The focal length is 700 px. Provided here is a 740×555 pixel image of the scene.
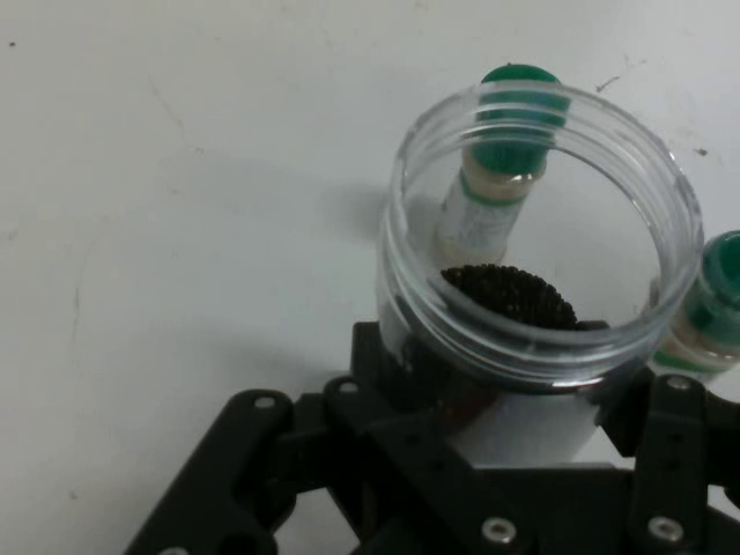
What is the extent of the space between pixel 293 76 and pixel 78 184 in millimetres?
132

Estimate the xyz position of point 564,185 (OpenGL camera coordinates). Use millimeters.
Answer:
(103, 48, -372)

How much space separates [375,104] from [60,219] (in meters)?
0.175

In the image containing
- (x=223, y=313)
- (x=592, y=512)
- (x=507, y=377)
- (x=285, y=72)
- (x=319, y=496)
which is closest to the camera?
(x=592, y=512)

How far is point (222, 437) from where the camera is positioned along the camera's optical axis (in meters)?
0.127

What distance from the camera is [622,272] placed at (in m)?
0.344

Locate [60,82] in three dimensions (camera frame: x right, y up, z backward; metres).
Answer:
(-0.168, 0.105, -0.383)

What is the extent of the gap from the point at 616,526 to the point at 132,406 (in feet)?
0.749

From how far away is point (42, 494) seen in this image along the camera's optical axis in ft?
0.873

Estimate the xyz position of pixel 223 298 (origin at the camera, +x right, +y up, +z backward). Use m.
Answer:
(-0.067, -0.010, -0.318)

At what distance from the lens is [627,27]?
17.73 inches

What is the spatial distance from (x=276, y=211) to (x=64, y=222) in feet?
0.326

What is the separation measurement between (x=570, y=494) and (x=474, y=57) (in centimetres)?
35.3

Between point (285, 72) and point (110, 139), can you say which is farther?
point (285, 72)

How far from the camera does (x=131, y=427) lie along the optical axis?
28.3cm

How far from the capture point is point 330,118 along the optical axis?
0.384 metres

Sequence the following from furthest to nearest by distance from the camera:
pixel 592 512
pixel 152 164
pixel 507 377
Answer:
pixel 152 164
pixel 507 377
pixel 592 512

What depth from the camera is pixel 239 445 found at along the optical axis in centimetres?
12.4

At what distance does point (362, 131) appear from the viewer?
38.1cm

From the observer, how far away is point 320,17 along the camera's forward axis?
430 millimetres

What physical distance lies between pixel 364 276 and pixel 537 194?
10.6cm

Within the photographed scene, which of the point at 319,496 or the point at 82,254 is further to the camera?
the point at 82,254

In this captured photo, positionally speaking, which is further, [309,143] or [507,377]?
[309,143]
